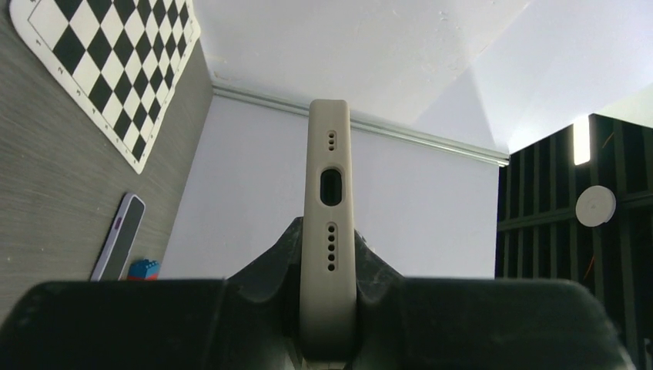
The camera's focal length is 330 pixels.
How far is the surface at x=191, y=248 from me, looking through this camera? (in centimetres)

The range from the camera to the surface at x=191, y=248 is 85.0 centimetres.

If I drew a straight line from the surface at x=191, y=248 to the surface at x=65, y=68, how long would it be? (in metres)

The actual distance between the surface at x=191, y=248 and the surface at x=65, y=68 is close to 0.587 metres.

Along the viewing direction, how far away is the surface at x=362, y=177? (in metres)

The surface at x=362, y=177 is at a depth of 0.990 metres.

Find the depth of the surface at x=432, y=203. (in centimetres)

The surface at x=432, y=203 appears at a camera distance of 101.5 centimetres.

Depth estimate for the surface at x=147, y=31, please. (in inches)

The surface at x=147, y=31 sits 19.2 inches from the camera.

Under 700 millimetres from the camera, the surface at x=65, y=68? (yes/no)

Yes

